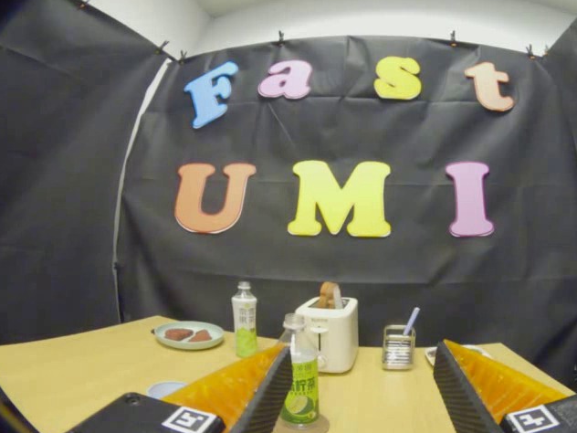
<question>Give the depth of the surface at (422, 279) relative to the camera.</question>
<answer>About 779 mm</answer>
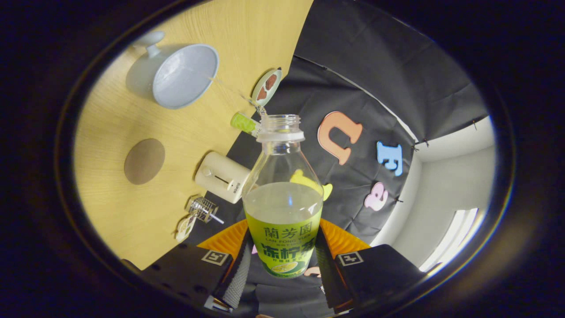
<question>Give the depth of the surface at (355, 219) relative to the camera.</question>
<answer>About 799 mm</answer>
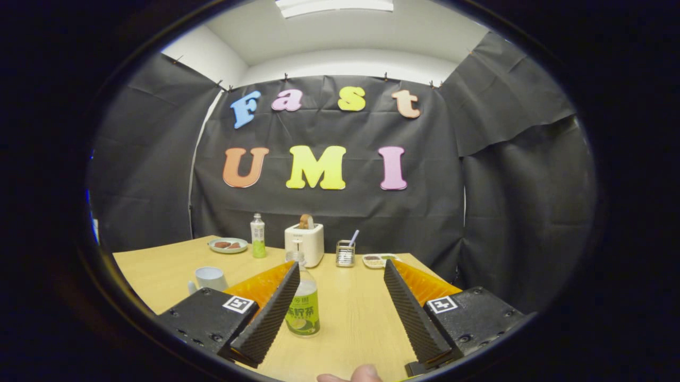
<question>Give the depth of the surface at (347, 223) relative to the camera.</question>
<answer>About 855 mm</answer>
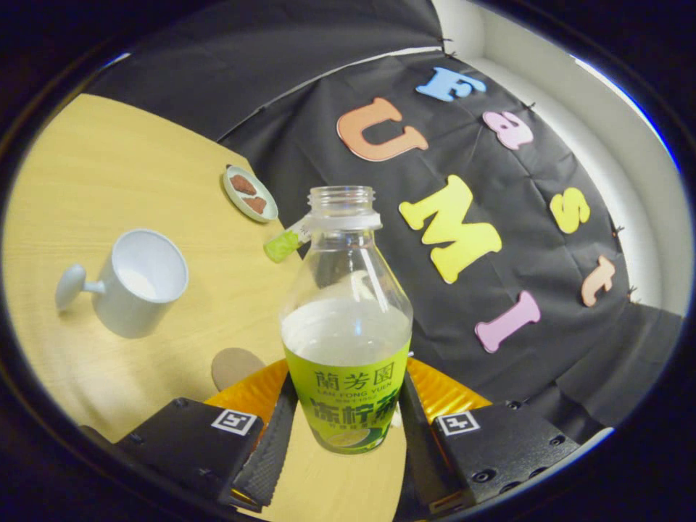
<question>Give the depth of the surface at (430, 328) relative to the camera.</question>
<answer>About 684 mm</answer>
